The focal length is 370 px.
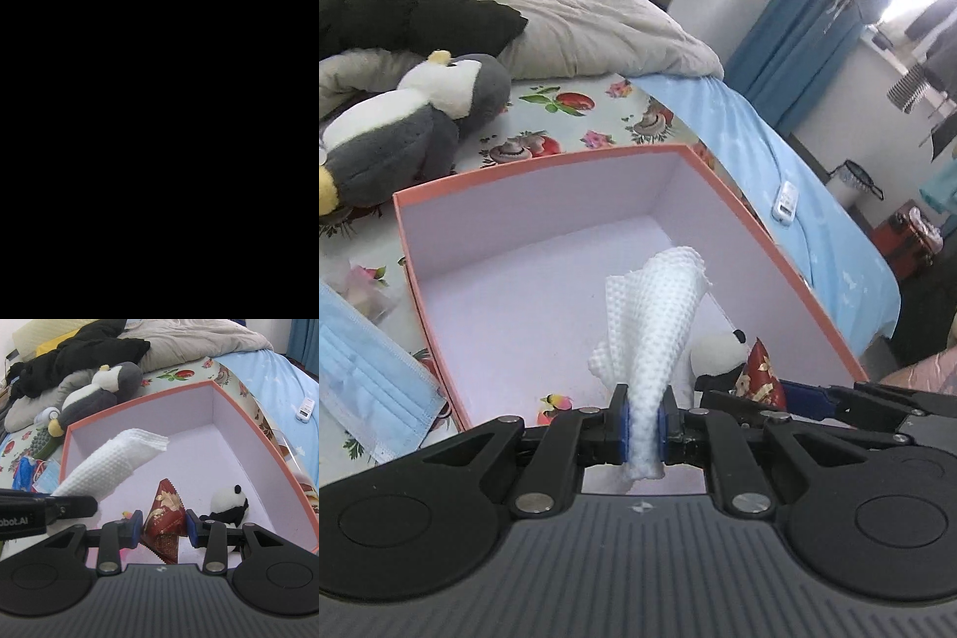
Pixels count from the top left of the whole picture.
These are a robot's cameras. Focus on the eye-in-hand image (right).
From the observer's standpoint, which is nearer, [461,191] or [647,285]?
[647,285]

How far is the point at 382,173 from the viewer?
0.271 meters

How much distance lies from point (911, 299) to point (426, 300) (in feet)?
5.627

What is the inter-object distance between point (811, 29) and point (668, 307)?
89.65 inches

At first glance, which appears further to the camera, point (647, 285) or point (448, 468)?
point (647, 285)

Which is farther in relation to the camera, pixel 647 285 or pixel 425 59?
pixel 425 59

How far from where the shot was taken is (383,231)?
1.069 feet

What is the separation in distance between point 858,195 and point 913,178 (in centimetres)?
39.0

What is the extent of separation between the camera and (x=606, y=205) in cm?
39.6

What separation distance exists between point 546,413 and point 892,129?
2.287m

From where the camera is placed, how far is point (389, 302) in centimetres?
29.9

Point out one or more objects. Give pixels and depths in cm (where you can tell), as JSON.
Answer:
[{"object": "packet", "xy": [761, 375], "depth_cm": 19.5}, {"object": "grey penguin plush", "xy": [394, 137], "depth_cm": 27.2}, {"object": "floral sheet", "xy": [567, 106], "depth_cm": 53.1}, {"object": "white waffle-textured cloth", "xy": [659, 324], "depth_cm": 15.1}, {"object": "open orange box", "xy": [414, 275]}, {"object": "blue face mask", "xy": [355, 363], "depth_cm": 25.1}]

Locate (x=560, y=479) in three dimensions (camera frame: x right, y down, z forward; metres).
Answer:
(-0.015, 0.032, 0.067)

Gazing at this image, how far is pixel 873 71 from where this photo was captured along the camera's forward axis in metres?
1.417

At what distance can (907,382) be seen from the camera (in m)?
1.089

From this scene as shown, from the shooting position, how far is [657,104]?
1.781 ft

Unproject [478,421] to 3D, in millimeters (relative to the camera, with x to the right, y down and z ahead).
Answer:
(-134, 87, 282)

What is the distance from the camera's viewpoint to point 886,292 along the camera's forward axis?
64.6cm
